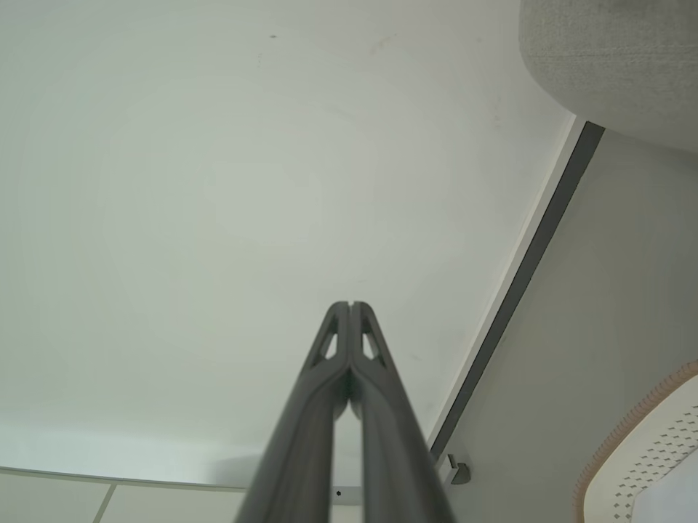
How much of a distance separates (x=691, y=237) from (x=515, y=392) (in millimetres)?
462

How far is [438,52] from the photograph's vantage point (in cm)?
57.7

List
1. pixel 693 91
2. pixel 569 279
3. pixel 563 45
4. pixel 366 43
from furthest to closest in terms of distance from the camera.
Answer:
pixel 569 279 > pixel 366 43 > pixel 563 45 > pixel 693 91

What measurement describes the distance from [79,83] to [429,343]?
33.10 inches

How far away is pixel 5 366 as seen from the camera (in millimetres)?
830

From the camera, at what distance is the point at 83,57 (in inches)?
21.91

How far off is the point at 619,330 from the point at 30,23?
1.019 metres

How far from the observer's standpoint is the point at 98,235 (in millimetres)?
692

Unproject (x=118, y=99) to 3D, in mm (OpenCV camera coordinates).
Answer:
(-371, -261, 587)

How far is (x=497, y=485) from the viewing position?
0.778m

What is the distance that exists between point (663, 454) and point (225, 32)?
2.661ft

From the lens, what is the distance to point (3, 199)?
646mm

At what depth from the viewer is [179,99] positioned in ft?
1.944

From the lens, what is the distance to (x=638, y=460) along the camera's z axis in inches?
15.04

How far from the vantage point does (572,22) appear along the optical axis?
0.271 m

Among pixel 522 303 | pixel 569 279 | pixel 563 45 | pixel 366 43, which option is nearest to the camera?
pixel 563 45

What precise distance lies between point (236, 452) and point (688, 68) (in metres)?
1.219

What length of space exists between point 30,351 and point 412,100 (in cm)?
100.7

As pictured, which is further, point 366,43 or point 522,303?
point 522,303

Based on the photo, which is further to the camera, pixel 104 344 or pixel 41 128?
pixel 104 344

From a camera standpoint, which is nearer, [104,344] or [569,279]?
[569,279]

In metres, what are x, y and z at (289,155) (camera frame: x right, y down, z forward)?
(-0.106, -0.186, 0.641)

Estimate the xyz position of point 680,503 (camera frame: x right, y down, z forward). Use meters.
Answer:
(0.379, 0.276, 0.357)
